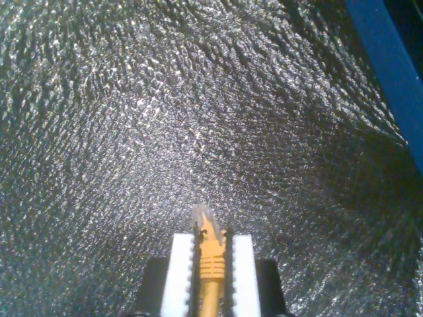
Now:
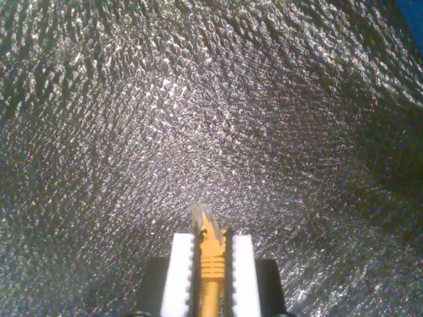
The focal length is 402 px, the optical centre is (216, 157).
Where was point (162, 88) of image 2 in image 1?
[136, 109]
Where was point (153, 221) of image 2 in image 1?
[124, 237]
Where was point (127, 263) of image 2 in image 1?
[99, 278]
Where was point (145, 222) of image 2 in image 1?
[117, 238]
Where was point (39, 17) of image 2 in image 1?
[18, 38]
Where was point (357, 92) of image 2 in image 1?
[319, 116]
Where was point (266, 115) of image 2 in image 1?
[234, 136]
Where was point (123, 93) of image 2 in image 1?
[98, 113]
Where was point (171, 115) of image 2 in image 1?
[144, 134]
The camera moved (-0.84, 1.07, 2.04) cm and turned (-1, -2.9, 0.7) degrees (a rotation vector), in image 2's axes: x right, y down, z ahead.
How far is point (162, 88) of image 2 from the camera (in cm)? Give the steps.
Same point in image 1: (136, 109)
Lens distortion: small
With the camera's turn undone = (136, 109) rotated by (1, 2.9, -0.7) degrees = (156, 103)
Disparity in y = 103 - 88 = 15 px
Pixels from centre = 103 - 157 = -54 px
Depth = (focal length * move down - pixels from centre * move ahead) / disparity = (402 * 1.07 - (-54) * 2.04) / 15 = (430.14 - (-110.16)) / 15 = 540.3 / 15 = 36.0 cm
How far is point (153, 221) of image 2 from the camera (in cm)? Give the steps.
Same point in image 1: (124, 237)
Lens distortion: small
With the camera's turn undone = (124, 237) rotated by (1, 2.9, -0.7) degrees = (146, 230)
Disparity in y = 230 - 221 = 9 px, too small to triangulate
Depth by eye ≈ 33.3 cm
